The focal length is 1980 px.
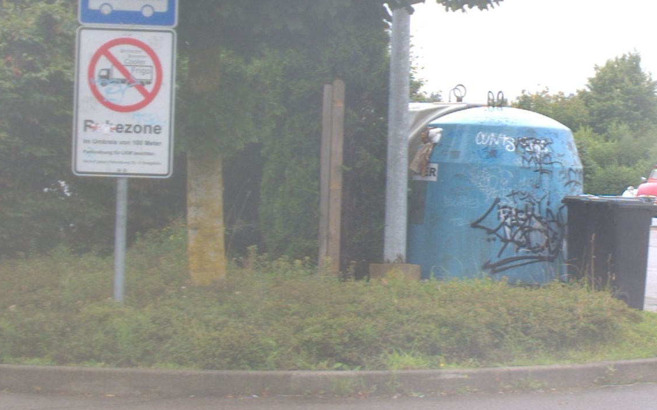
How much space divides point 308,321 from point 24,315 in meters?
1.68

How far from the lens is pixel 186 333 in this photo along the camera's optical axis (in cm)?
1142

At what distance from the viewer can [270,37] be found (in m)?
13.4

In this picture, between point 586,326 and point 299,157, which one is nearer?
point 586,326

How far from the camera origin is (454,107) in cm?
1807

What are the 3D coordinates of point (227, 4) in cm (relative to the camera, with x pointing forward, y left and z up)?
(1215, 62, 122)

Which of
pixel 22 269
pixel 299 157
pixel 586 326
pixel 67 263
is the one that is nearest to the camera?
pixel 586 326

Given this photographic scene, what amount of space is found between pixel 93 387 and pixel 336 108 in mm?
6207

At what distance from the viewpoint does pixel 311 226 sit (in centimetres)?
1663

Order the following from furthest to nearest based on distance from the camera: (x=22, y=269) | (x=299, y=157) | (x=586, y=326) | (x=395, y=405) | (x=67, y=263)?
(x=299, y=157), (x=67, y=263), (x=22, y=269), (x=586, y=326), (x=395, y=405)

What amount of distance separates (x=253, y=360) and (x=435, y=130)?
695 cm

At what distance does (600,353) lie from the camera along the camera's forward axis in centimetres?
1247

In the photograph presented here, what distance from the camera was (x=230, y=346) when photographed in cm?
1136

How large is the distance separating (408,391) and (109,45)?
2824 millimetres

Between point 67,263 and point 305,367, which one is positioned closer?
point 305,367

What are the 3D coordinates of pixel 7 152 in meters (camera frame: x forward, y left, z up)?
(16.33, 2.65, 0.44)

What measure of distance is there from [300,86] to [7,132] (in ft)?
8.12

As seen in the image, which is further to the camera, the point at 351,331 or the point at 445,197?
the point at 445,197

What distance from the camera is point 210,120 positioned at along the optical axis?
12.4 metres

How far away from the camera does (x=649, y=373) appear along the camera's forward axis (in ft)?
38.7

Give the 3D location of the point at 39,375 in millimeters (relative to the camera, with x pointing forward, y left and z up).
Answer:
(11328, 1650, -963)

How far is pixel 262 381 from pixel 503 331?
1.95 m

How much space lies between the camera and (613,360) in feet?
40.4
